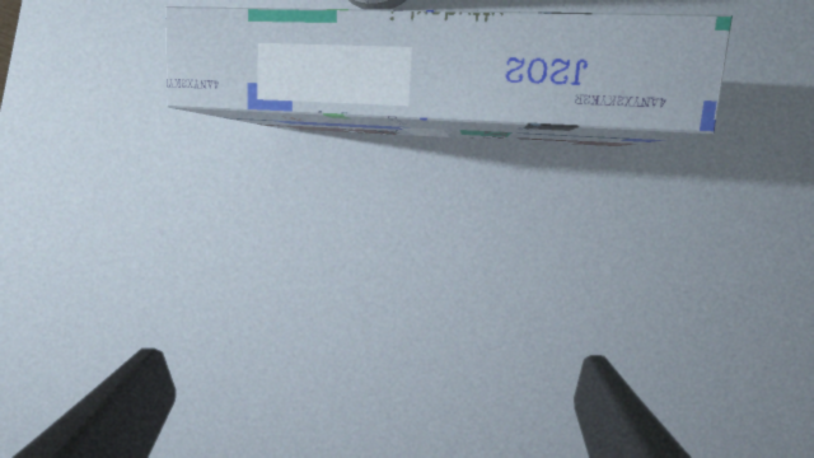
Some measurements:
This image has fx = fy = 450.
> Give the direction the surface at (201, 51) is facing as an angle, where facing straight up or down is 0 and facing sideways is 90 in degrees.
0 deg
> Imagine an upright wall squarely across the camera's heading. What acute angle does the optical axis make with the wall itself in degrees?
12 deg
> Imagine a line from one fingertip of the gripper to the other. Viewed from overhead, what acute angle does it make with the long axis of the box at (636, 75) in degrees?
3 deg
